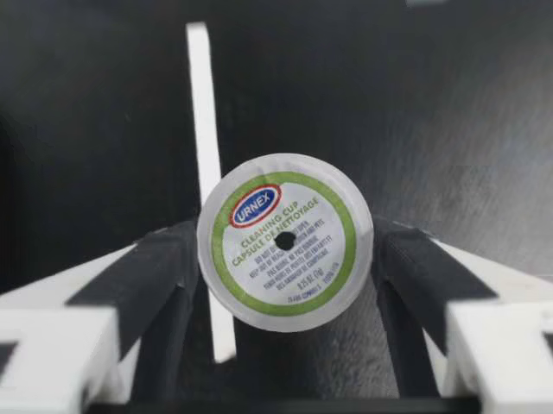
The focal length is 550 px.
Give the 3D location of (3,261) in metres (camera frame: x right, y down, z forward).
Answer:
(-0.127, 0.025, 0.240)

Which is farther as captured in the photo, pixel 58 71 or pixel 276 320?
pixel 58 71

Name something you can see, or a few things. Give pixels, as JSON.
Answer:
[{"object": "green-ringed foil lid", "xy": [285, 242]}]

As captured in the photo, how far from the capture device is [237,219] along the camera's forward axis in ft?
0.406

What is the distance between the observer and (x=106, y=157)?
0.247 m

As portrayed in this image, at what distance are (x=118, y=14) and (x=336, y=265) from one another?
19.1 centimetres

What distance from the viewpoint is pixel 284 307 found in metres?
0.122

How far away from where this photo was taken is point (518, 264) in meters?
0.237

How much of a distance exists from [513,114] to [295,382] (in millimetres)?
152

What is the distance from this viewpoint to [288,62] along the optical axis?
0.251 m

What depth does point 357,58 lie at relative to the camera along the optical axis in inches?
9.88

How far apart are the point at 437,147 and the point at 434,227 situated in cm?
3.6

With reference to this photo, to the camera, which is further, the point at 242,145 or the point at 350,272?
the point at 242,145

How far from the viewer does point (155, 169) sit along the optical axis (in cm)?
24.6

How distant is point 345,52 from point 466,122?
0.207 ft

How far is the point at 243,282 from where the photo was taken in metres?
0.123

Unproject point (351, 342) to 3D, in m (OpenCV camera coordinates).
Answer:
(0.024, 0.059, 0.234)

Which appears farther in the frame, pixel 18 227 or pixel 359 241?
pixel 18 227
